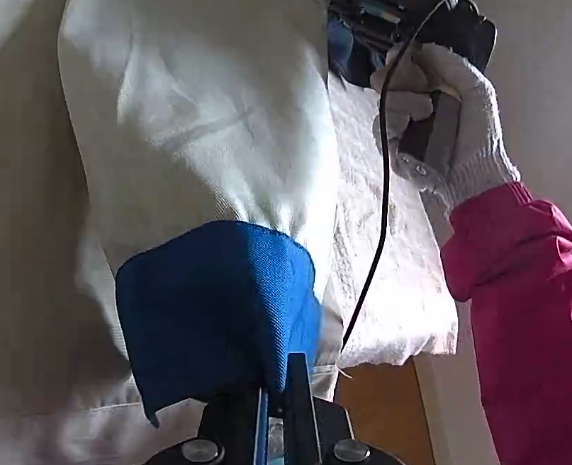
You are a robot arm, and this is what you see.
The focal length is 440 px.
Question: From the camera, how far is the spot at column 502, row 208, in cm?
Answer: 30.9

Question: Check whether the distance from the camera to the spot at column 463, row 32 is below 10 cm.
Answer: No

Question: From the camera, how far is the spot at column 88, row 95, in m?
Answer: 0.205

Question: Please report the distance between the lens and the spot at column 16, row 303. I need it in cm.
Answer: 16.2

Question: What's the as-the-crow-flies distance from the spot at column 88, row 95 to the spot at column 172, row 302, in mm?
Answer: 128

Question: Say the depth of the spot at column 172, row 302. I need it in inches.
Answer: 6.0

